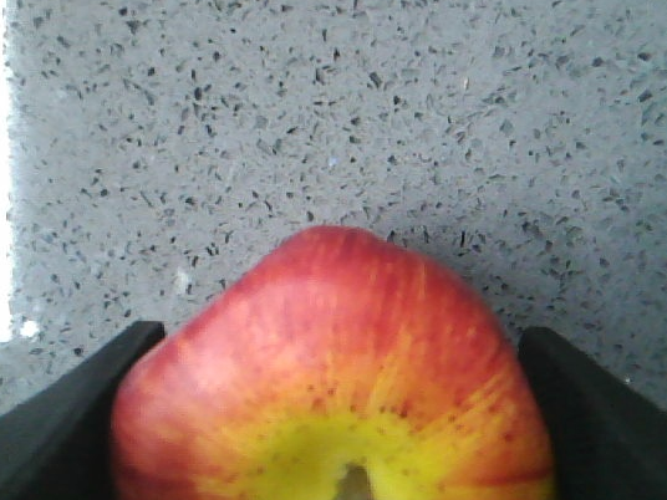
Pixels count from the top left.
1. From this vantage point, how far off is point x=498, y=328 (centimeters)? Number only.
9.1
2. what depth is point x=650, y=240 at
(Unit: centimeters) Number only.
15.2
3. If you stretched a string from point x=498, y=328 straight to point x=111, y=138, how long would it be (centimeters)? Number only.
10.2
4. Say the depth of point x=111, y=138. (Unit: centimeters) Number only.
14.6
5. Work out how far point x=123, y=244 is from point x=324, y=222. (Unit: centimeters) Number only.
4.8
